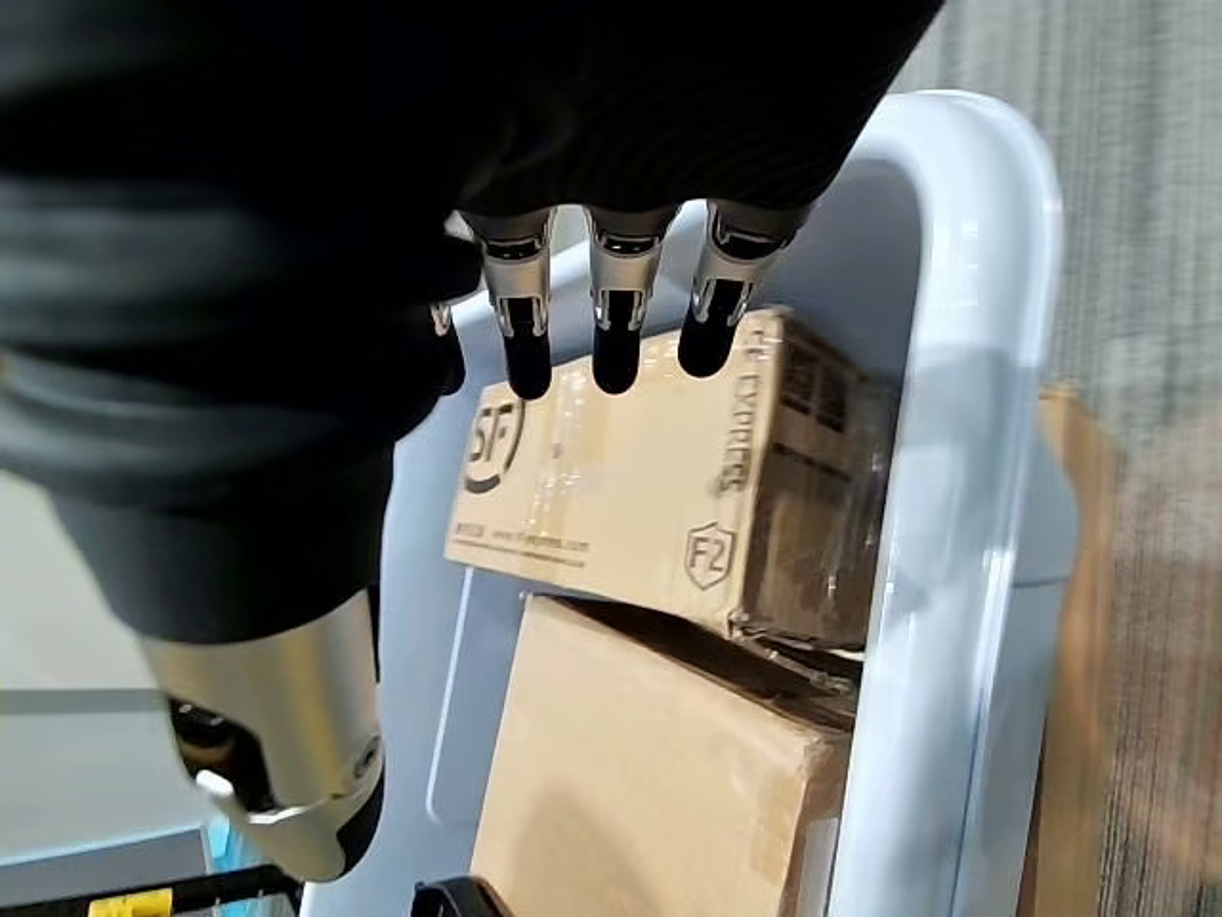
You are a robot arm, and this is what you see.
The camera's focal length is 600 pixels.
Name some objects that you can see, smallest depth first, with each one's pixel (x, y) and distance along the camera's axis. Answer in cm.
light blue plastic bin: [930, 260], 14.5 cm
cardboard box: [747, 497], 23.5 cm
cardboard box: [646, 765], 29.5 cm
cardboard box: [1064, 866], 34.6 cm

